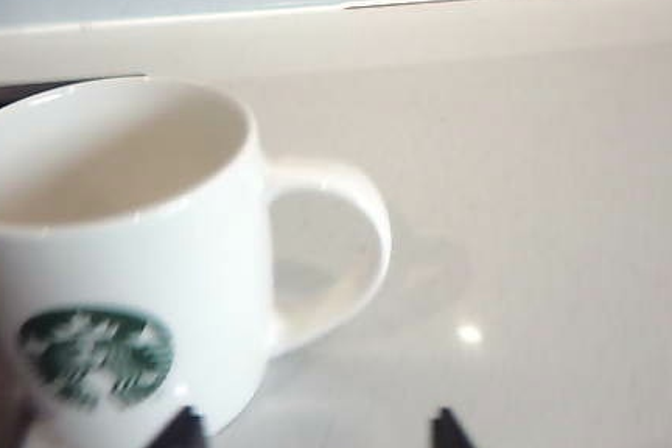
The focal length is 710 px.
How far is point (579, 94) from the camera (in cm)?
41.4
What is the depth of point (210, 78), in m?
0.445
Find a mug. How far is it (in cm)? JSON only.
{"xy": [115, 259], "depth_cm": 16.7}
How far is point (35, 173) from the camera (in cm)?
21.4
